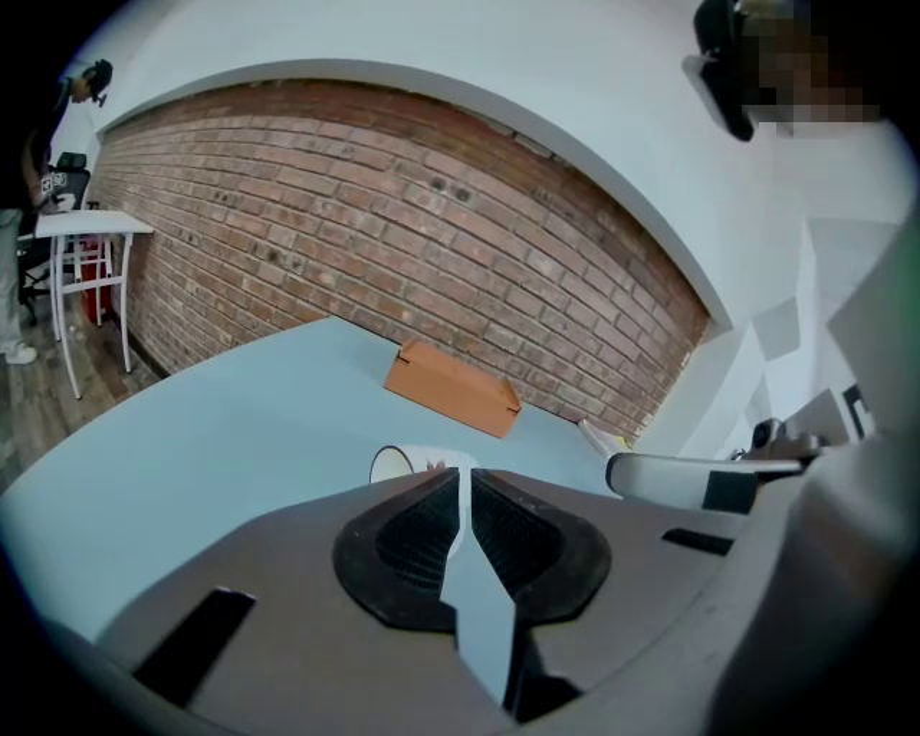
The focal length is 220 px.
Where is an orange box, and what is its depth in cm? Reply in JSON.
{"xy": [453, 390], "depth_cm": 36.6}
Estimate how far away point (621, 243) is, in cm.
52.1
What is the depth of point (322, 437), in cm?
21.7
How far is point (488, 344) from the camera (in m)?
0.602
